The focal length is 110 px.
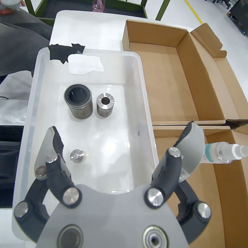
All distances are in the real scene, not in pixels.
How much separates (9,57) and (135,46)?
1.432 feet

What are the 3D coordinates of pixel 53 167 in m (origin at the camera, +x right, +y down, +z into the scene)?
(-0.049, 0.031, 0.075)

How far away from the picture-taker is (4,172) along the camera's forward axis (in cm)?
43.9

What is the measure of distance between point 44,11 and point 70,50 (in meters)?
0.757

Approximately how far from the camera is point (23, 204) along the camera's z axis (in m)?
0.063

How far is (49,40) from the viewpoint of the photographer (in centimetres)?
38.5

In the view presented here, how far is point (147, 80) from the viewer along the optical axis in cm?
33.7

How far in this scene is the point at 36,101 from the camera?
170 mm

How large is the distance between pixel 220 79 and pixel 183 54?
15.8 centimetres

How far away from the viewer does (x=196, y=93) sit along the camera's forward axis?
1.114 feet

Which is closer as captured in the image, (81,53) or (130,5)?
(81,53)

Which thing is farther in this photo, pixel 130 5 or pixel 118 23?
pixel 130 5

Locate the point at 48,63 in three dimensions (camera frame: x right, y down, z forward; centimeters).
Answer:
(-15.5, -12.5, 21.1)

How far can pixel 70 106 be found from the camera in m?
0.206

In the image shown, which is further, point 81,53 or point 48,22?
point 48,22

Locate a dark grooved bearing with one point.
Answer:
(78, 100)

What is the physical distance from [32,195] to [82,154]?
171 mm

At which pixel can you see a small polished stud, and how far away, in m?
(76, 156), 0.227 m

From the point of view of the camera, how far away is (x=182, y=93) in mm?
349
